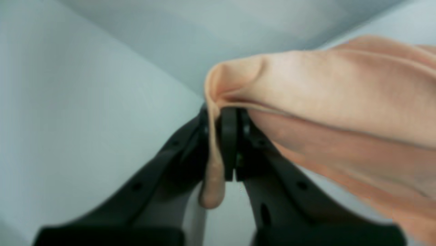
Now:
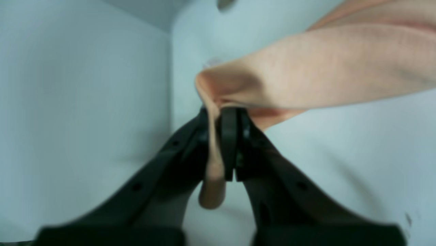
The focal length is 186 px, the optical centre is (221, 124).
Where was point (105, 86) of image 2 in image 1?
[160, 140]
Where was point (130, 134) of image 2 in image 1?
hidden
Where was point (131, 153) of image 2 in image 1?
hidden
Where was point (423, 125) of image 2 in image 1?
out of view
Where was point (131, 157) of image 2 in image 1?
hidden
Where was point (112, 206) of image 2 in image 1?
on the gripper
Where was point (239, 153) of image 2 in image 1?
on the gripper
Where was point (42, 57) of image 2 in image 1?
[125, 109]
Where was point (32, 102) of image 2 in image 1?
[105, 142]
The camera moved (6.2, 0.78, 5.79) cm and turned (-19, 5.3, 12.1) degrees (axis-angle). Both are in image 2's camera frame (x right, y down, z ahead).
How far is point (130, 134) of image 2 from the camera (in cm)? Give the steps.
Same point in image 1: hidden, so can't triangulate
Estimated depth ≈ 50.8 cm
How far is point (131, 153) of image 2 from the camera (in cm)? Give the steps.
Same point in image 1: hidden, so can't triangulate
Estimated depth ≈ 49.8 cm
